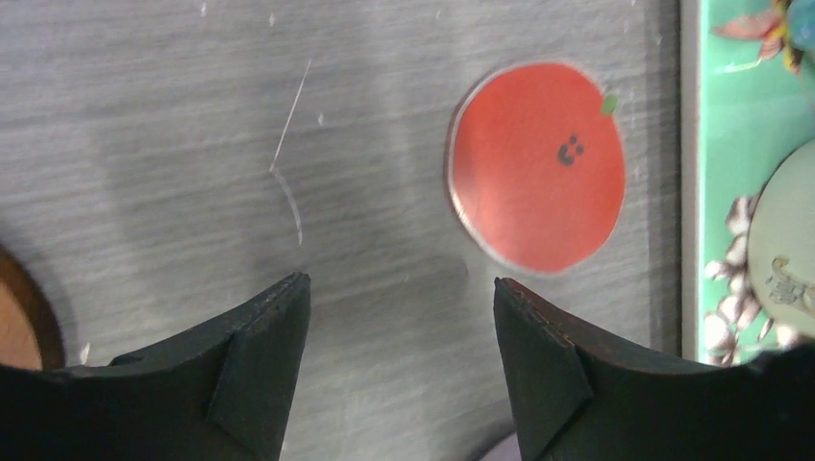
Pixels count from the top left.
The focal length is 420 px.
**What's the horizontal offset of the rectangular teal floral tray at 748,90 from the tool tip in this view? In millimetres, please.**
155 mm to the right

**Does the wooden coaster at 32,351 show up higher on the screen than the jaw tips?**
no

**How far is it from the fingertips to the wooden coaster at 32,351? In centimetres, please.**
11.5 cm

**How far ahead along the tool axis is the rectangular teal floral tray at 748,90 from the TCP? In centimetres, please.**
8.5 cm

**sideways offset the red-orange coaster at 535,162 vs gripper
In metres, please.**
0.054 m to the right

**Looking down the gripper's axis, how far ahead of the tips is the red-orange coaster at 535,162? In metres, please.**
0.047 m

